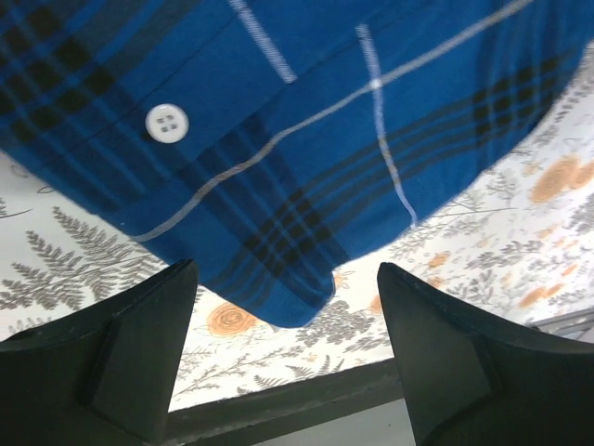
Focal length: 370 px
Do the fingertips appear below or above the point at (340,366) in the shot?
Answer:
The fingertips appear above the point at (340,366) in the shot.
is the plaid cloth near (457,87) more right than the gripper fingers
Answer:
Yes.
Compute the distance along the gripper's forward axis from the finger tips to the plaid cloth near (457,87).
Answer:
The fingertips would draw even with the plaid cloth near (457,87) after a forward move of 9.5 cm.
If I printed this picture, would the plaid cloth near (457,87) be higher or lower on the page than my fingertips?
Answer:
The plaid cloth near (457,87) is higher in the picture.
